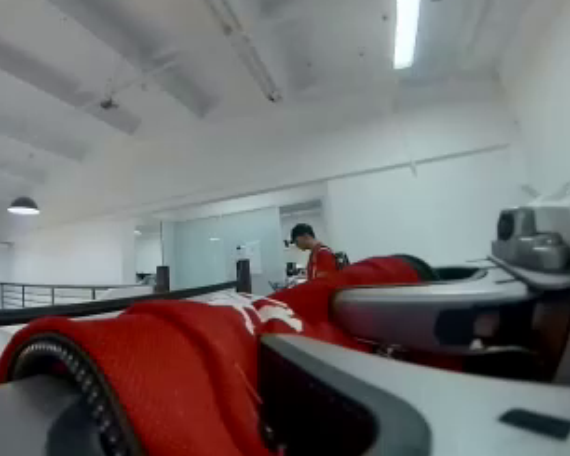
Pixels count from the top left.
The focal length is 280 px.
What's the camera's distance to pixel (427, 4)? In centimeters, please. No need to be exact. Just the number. 216
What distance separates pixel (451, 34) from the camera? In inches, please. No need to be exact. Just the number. 100
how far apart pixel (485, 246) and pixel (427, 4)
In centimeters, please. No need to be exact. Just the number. 265
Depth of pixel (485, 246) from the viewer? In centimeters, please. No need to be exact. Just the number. 307
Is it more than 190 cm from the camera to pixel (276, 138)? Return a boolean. True
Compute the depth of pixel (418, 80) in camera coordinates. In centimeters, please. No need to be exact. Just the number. 322
